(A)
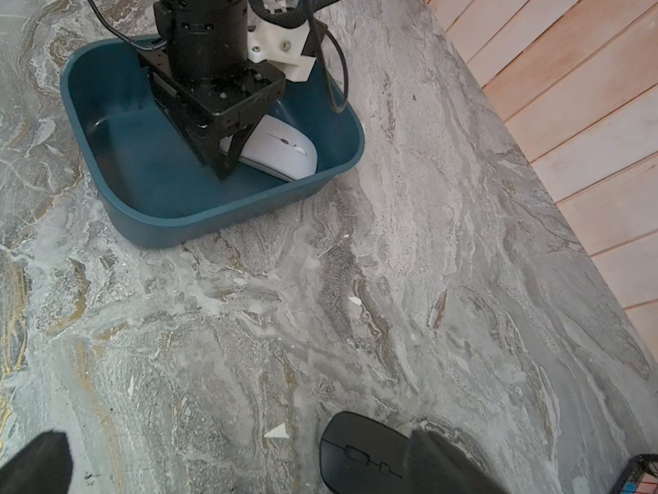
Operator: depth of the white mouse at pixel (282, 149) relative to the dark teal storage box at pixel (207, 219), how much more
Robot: 111 mm.
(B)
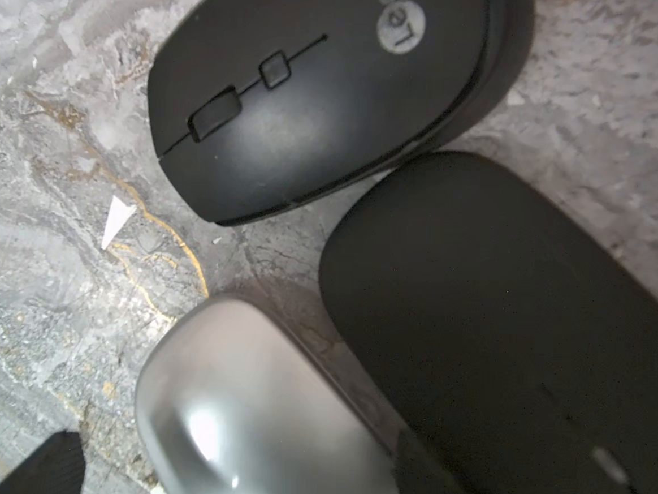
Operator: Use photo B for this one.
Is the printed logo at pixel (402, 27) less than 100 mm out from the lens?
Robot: Yes.
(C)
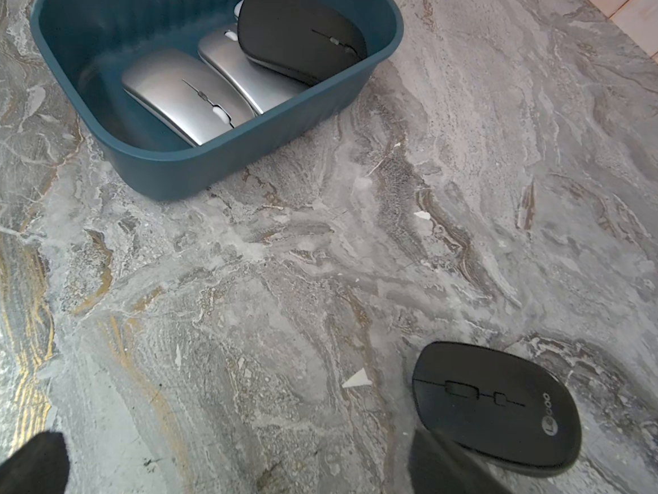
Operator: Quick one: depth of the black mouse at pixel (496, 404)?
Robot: 242 mm.
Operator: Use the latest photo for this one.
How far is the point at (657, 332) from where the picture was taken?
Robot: 340 mm.
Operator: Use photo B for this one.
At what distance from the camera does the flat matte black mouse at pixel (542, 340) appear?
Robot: 99 mm.
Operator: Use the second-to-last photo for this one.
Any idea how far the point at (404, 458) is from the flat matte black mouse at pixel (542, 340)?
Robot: 40 mm.
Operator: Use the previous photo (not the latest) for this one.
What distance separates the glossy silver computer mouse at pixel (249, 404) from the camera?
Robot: 105 mm.
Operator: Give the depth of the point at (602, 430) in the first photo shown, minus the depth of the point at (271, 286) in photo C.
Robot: 199 mm.
